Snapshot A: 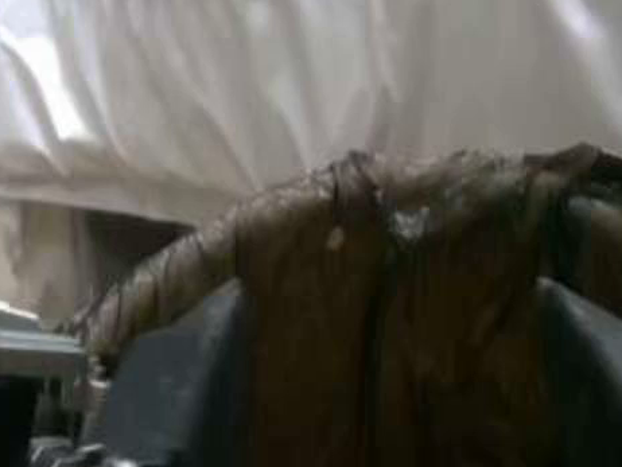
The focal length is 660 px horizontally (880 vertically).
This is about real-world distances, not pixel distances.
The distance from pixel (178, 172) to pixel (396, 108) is 272 mm.
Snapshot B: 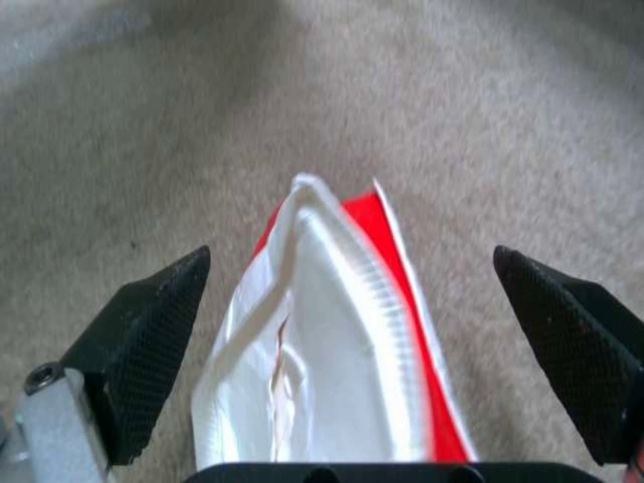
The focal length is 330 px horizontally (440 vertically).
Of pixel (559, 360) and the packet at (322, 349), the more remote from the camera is the packet at (322, 349).
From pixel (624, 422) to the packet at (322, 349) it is 95 mm.
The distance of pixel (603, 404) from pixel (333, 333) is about 87 mm.
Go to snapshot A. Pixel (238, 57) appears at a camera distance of 538 mm.
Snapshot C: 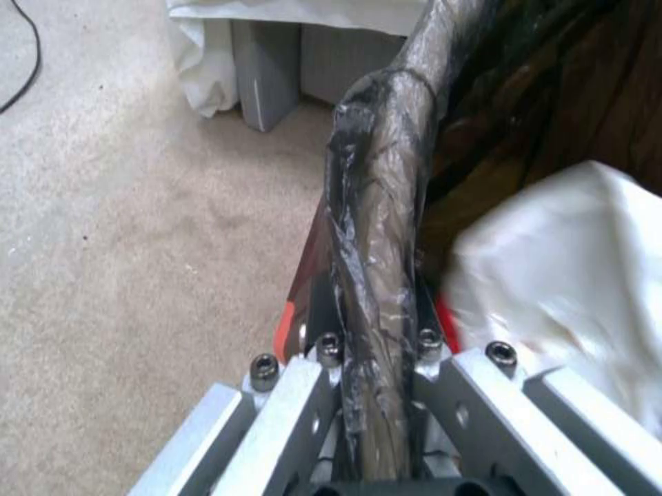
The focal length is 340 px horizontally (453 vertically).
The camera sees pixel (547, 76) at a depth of 189 mm.
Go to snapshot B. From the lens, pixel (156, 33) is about 309 mm away.
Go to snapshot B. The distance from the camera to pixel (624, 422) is 71 mm.
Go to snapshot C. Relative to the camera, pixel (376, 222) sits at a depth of 110 mm.
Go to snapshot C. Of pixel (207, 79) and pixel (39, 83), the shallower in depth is pixel (207, 79).
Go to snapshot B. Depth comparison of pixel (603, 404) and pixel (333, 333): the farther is pixel (333, 333).
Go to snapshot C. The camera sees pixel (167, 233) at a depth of 506 mm.
